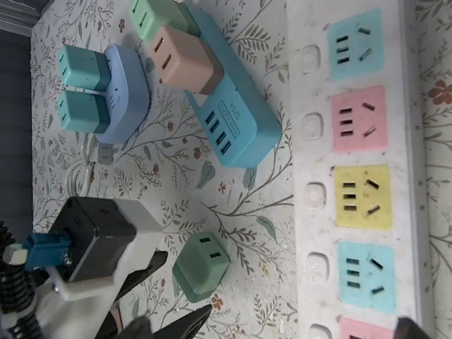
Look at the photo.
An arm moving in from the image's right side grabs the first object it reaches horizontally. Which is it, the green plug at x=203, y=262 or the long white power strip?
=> The long white power strip
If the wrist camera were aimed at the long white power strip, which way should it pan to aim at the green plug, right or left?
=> Left
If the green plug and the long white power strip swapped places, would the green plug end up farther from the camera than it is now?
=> No
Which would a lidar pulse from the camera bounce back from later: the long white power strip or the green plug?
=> The green plug
